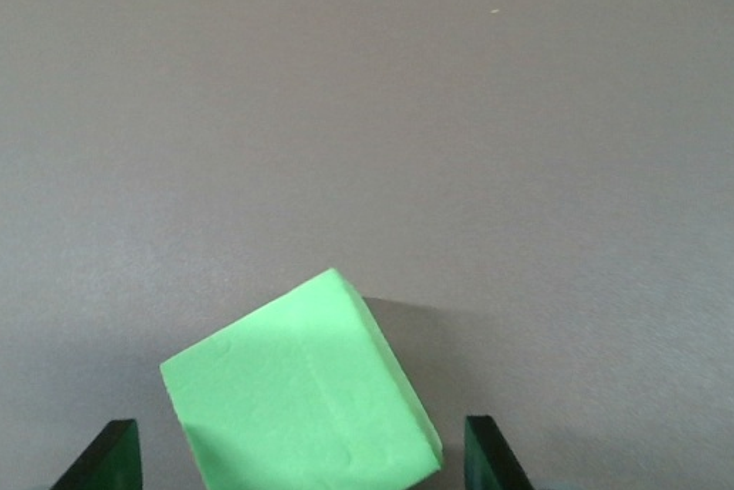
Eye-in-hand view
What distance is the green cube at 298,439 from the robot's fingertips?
0.7 inches

